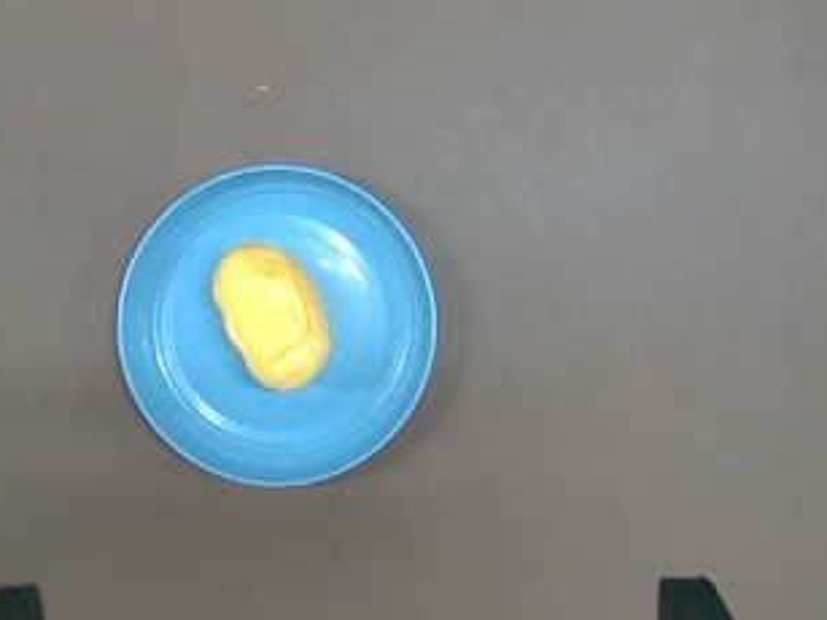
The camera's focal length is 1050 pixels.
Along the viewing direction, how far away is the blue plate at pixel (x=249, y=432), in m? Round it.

Around 0.65 metres.

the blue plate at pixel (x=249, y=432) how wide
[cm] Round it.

The blue plate at pixel (x=249, y=432): about 20 centimetres.

